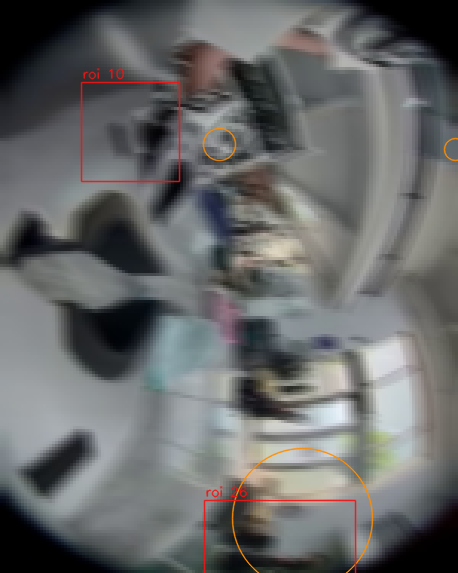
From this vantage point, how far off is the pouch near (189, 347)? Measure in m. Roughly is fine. 0.3 m
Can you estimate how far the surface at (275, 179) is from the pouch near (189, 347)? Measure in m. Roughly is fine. 5.9 m
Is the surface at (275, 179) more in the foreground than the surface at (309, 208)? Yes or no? no
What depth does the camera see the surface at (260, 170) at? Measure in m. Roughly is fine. 3.8 m
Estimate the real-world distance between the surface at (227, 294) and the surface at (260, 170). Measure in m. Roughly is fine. 5.3 m
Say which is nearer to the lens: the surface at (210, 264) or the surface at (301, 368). the surface at (210, 264)
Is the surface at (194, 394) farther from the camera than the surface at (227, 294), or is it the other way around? the surface at (227, 294)
